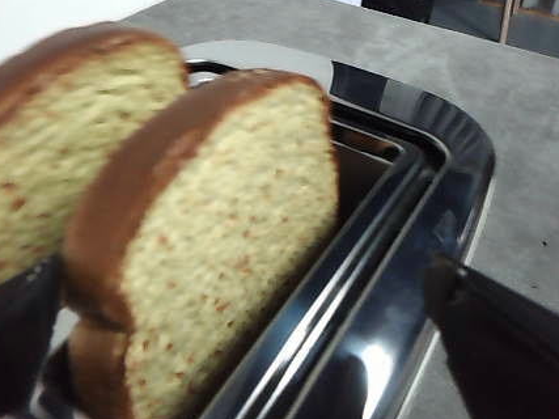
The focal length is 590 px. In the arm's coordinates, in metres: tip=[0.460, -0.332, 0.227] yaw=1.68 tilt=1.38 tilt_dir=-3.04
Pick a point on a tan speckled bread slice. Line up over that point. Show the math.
Tan speckled bread slice: at (204, 218)
Going straight down, the gripper lands at: (243, 347)
Error right in the image: about -0.009 m
Error up in the image: about 0.016 m
Image right, in the arm's axes = (cos(yaw), sin(yaw)) = (cos(1.68), sin(1.68)) = (-0.109, 0.994)
Image up, in the arm's axes = (-sin(yaw), cos(yaw)) = (-0.994, -0.109)
Move = error right * image right + error up * image up = -0.009 * (-0.109, 0.994) + 0.016 * (-0.994, -0.109) = (-0.015, -0.011) m
Goal = tip + move = (0.460, -0.332) + (-0.015, -0.011) = (0.445, -0.343) m
Distance to move = sqrt((-0.015)^2 + (-0.011)^2) = 0.019 m
Lined up to begin with (within 0.02 m)? 0.019 < 0.02, so yes
